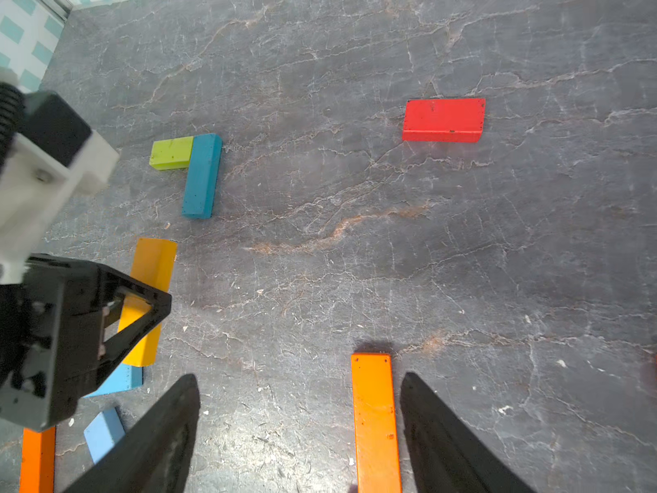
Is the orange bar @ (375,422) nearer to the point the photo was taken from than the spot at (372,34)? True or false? true
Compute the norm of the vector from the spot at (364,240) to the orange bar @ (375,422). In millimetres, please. 130 mm
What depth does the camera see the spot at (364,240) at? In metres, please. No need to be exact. 0.25 m
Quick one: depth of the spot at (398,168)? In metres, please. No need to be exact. 0.26 m
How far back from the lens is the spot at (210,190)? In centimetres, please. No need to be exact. 29 cm
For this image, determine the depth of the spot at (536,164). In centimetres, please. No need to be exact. 23 cm
